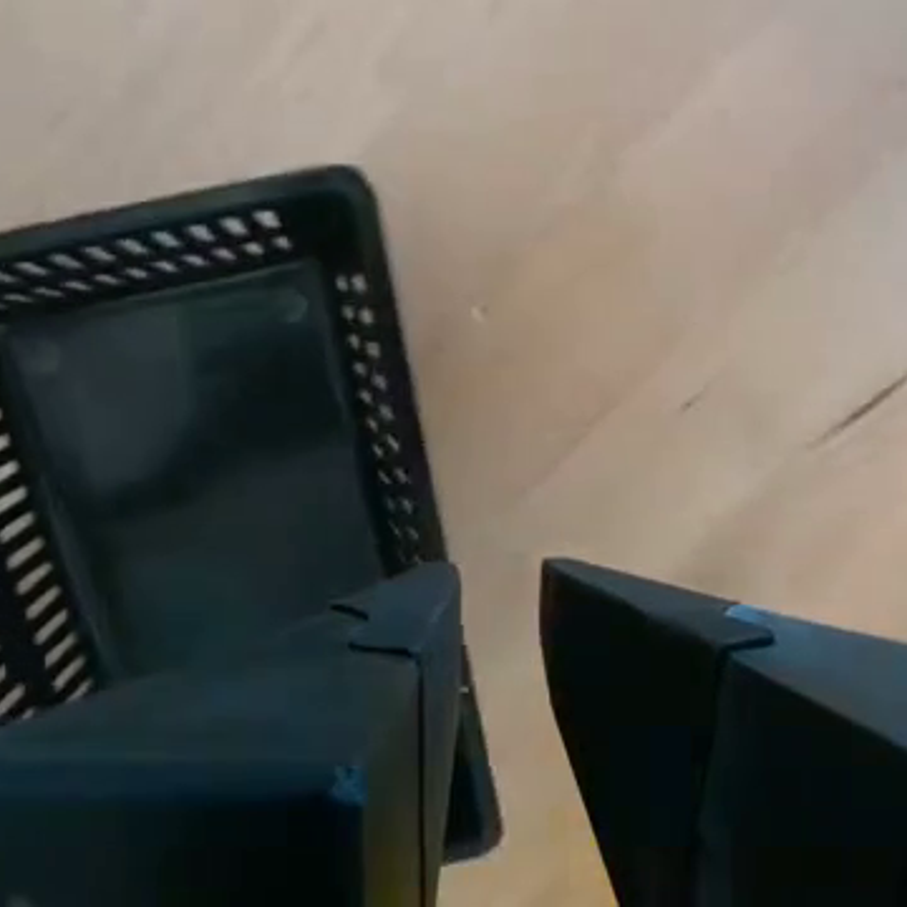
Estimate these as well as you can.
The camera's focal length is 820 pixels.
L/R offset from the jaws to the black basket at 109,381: 3.4 in left
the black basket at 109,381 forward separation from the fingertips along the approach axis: 3.8 in
